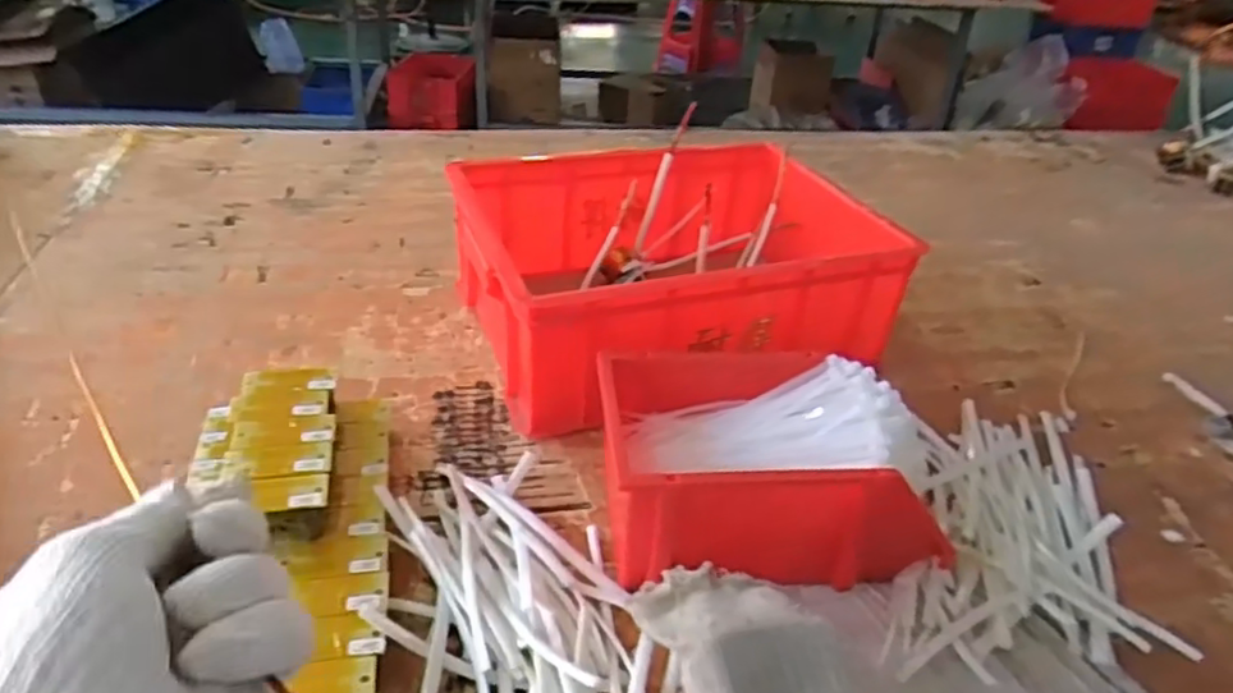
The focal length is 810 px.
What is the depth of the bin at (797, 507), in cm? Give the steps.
Opposite edges: (612, 549), (953, 549)
True span ≈ 25.4 cm
Apparent span = 953 − 612 = 341 px
Depth = focal length × true span / apparent span = 810 × 25.4 / 341 = 60.3 cm
